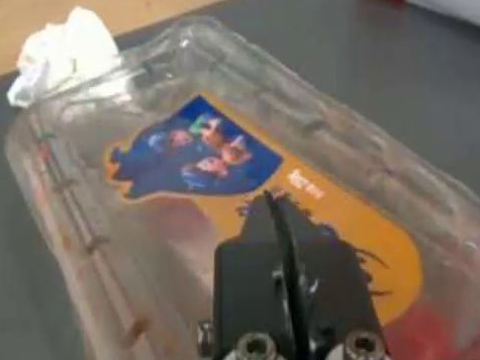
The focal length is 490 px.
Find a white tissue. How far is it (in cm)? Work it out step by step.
Location: (62, 55)
Edge pixels: (19, 74), (107, 30)
Size in pixels = √((107 - 19)² + (74 - 30)²) = 98 px
Real size ≈ 5.3 cm
Depth = focal length · real size / size in pixels = 490 · 5.3 / 98 = 26.5 cm
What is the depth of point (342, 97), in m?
0.270
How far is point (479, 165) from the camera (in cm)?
21.6
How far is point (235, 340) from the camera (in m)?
0.099
